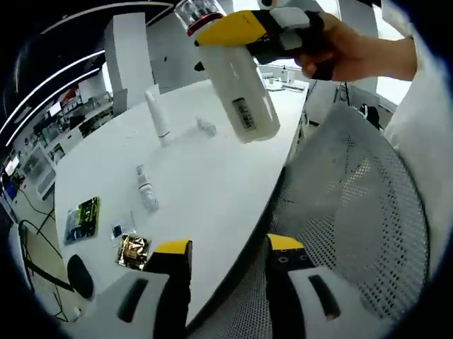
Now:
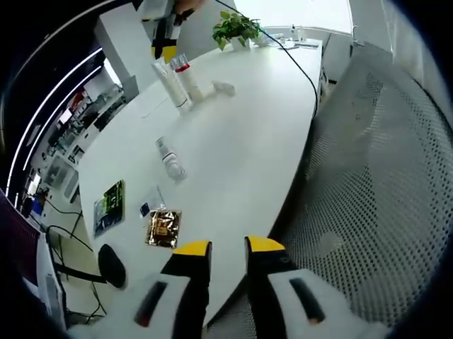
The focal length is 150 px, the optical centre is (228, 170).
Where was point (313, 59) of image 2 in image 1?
[295, 104]
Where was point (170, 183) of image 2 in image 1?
[143, 211]
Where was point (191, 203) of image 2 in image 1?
[161, 233]
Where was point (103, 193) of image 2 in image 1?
[78, 205]
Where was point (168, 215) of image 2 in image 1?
[138, 241]
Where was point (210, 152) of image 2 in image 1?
[184, 188]
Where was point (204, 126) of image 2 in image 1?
[181, 162]
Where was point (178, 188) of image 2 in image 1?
[150, 217]
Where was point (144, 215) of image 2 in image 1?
[116, 236]
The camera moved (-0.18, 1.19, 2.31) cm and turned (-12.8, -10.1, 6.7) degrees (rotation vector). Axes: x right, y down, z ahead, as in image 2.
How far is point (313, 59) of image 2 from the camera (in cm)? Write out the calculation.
Same point in image 1: (295, 104)
Lens distortion: too large to triangulate
Depth: about 50.7 cm
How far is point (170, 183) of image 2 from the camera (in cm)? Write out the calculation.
Same point in image 1: (143, 211)
Lens distortion: too large to triangulate
Depth: about 26.8 cm
